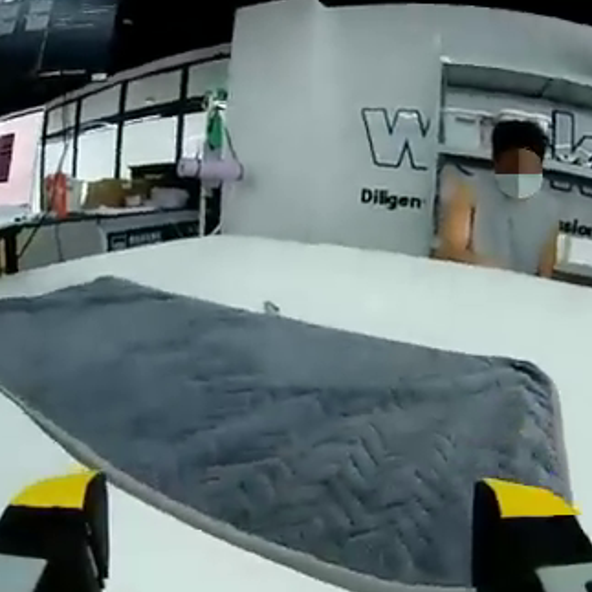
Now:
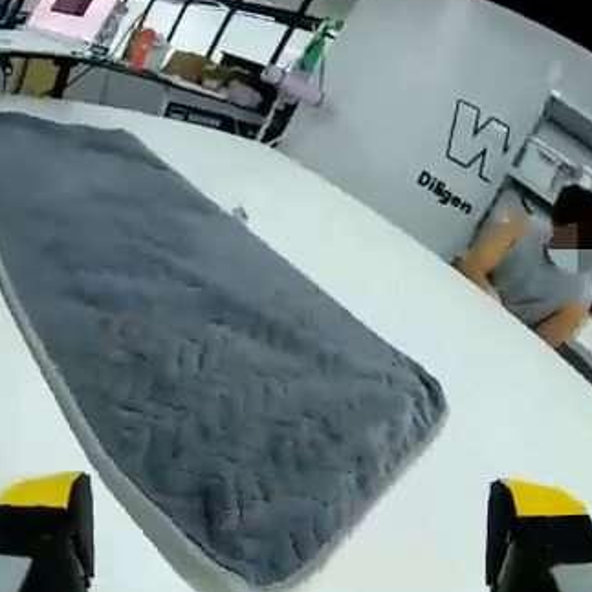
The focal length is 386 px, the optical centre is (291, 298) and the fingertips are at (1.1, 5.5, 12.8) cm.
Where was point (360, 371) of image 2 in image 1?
[474, 388]
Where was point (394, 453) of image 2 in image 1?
[548, 434]
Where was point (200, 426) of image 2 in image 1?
[425, 506]
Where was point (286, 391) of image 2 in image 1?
[450, 438]
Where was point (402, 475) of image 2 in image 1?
[564, 447]
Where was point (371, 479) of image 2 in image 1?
[552, 463]
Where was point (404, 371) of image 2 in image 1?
[499, 369]
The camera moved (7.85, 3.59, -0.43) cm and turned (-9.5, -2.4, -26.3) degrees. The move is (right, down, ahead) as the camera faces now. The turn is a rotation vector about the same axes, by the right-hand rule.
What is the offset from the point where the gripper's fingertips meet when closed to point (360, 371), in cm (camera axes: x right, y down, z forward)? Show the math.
Match in image 1: (474, 388)
Lens distortion: too large to triangulate
Estimated depth ~ 32.8 cm
Right of the camera ~ 6.0 cm
Down from the camera ~ 6.4 cm
Offset = (right, down, depth) - fingertips = (6.0, 6.4, 32.8) - (1.1, 5.5, 12.8) = (4.9, 0.9, 20.0) cm
Between the fingers? no
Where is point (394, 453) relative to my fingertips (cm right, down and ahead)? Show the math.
Match in image 1: (548, 434)
Lens distortion: too large to triangulate
Estimated depth ~ 25.6 cm
Right of the camera ~ 7.5 cm
Down from the camera ~ 11.2 cm
Offset = (right, down, depth) - fingertips = (7.5, 11.2, 25.6) - (1.1, 5.5, 12.8) = (6.4, 5.7, 12.8) cm
Between the fingers? no
